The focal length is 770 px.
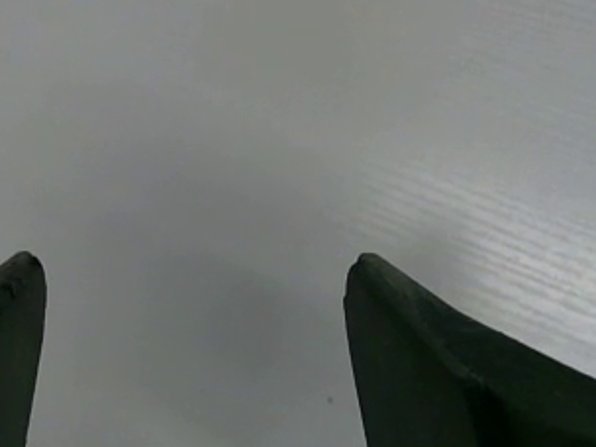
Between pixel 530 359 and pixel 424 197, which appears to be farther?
pixel 424 197

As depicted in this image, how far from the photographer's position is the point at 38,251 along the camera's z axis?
0.365 m

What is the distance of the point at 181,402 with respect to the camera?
351 mm

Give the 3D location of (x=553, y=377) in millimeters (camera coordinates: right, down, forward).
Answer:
(28, 17, 92)

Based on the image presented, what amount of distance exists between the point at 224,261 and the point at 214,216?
0.021 metres

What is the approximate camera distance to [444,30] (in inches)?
13.29

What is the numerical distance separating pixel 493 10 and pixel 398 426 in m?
0.258

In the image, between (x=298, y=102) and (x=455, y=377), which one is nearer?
(x=455, y=377)

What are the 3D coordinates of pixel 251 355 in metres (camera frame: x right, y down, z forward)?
(-0.021, 0.058, 0.347)

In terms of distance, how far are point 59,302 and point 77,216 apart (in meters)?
0.042

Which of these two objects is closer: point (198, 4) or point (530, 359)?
point (530, 359)

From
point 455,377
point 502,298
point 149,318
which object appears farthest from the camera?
point 149,318

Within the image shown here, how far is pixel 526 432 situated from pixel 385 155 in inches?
10.70

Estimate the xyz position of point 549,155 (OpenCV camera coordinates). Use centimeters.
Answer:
(10.3, -2.9, 33.0)

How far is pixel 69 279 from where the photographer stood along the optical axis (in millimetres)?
362

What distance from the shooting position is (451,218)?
0.335m

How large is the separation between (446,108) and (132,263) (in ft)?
0.515

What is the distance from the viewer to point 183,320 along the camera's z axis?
35.2cm

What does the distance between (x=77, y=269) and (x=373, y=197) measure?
0.468 ft

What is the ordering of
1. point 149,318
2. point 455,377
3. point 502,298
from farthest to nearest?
point 149,318
point 502,298
point 455,377

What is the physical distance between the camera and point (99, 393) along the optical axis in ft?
1.174

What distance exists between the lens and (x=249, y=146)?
1.147 ft

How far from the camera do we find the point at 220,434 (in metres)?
0.348
